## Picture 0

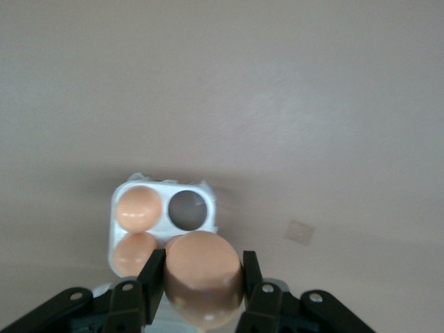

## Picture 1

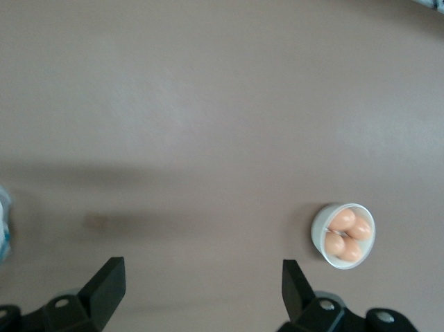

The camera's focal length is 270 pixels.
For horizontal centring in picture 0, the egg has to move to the right.
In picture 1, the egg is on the right.
